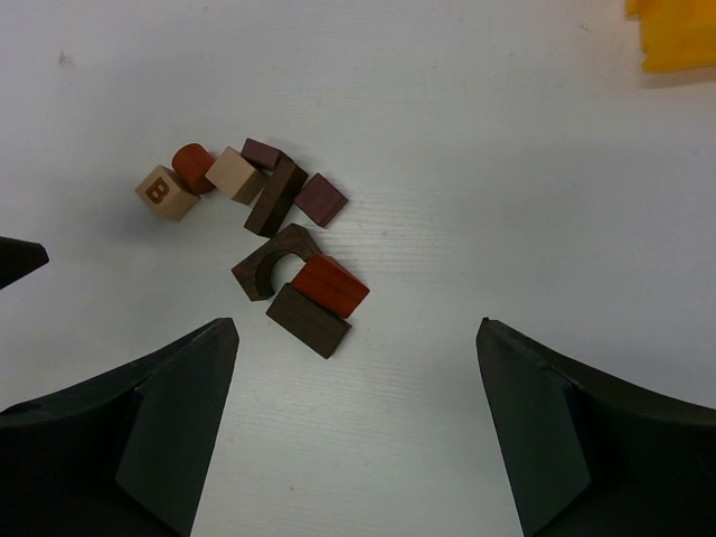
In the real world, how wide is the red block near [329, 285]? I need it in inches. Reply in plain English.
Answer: From the image, the width of the red block near [329, 285] is estimated at 1.2 inches.
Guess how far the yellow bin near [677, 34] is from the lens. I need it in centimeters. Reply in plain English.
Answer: Seen from the camera, the yellow bin near [677, 34] lies at a depth of 26.3 centimeters.
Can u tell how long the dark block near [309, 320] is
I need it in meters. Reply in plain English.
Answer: Taking its longest dimension, the dark block near [309, 320] measures about 0.059 meters.
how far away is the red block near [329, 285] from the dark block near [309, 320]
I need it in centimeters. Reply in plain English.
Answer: The distance of the dark block near [309, 320] from the red block near [329, 285] is about 3.2 centimeters.
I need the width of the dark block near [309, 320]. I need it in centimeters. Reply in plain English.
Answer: The dark block near [309, 320] measures 2.9 centimeters across.
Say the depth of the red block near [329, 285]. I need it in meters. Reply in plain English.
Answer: Seen from the camera, the red block near [329, 285] lies at a depth of 0.319 meters.
